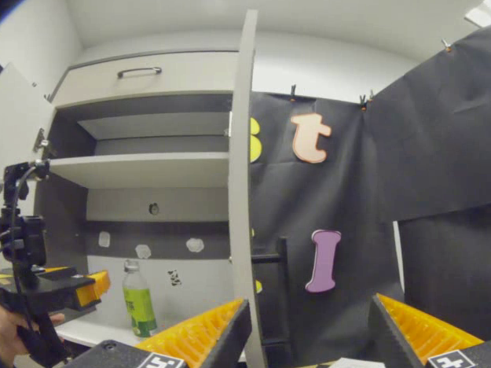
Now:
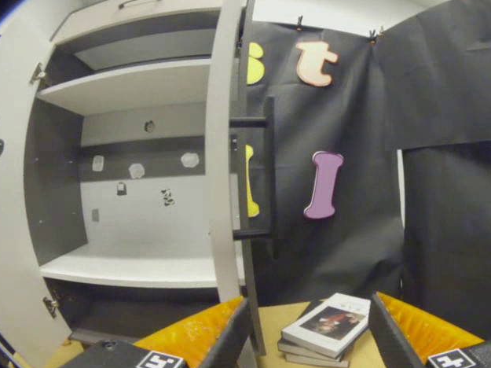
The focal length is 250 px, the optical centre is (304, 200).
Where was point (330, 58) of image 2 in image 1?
[324, 132]
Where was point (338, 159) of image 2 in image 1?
[336, 235]
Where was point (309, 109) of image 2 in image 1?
[307, 187]
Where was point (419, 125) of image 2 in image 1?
[412, 195]
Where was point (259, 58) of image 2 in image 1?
[256, 134]
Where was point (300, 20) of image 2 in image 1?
[293, 90]
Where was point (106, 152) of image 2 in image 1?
[112, 229]
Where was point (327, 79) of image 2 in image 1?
[322, 154]
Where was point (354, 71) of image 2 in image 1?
[348, 143]
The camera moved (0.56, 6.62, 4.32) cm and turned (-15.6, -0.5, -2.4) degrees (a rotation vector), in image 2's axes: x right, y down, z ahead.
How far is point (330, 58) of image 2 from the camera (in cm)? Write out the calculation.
Same point in image 1: (324, 132)
Lens distortion: too large to triangulate
Depth: about 96.6 cm
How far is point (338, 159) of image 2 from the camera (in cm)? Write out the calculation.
Same point in image 1: (336, 235)
Lens distortion: too large to triangulate
Depth: about 99.7 cm
